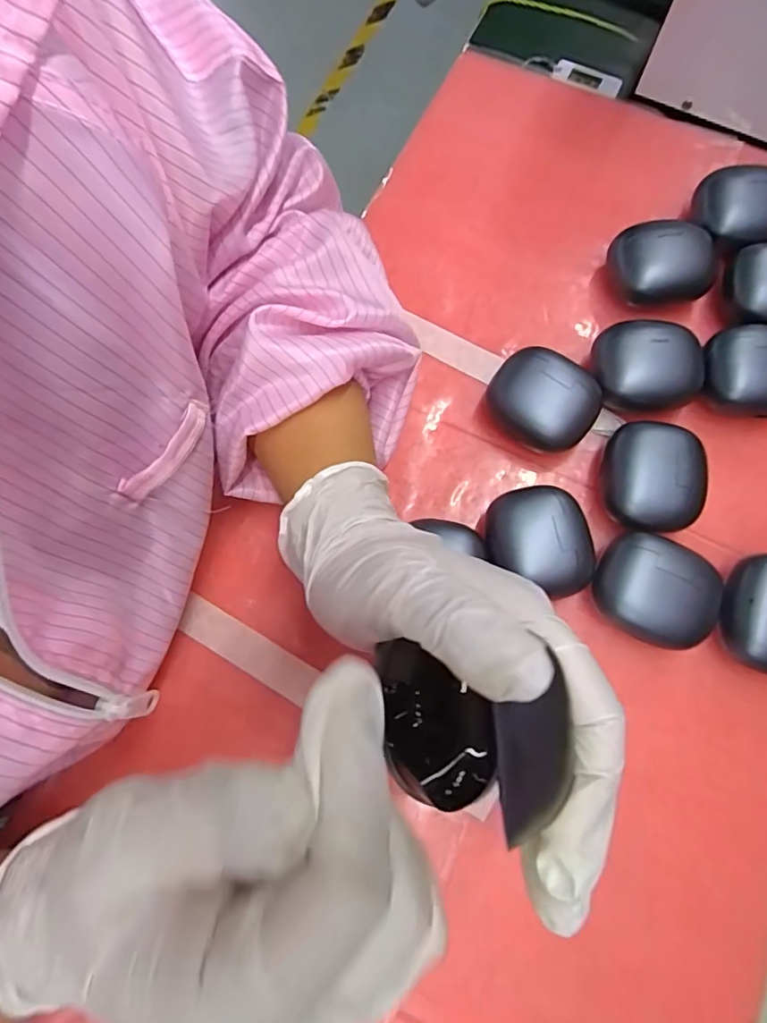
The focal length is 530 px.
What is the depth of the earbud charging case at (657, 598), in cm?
26.1
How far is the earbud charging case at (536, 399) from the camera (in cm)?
29.0
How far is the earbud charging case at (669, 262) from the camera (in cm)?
31.0
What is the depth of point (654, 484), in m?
0.27
